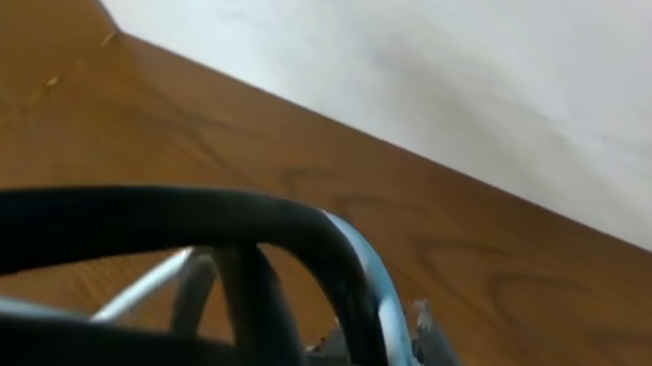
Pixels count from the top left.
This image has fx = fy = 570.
<question>which of the point at [593, 321] and the point at [14, 2] does the camera see from farther away
(1) the point at [14, 2]
(2) the point at [593, 321]</question>
<answer>1</answer>
<question>What's the range from the camera to the point at [83, 42]?
(1) 14.7 in
(2) 40.0 in
(3) 24.3 in</question>
<answer>2</answer>
<question>is the camera less than 9 in away from the point at [430, 281]
(1) Yes
(2) No</question>
<answer>2</answer>
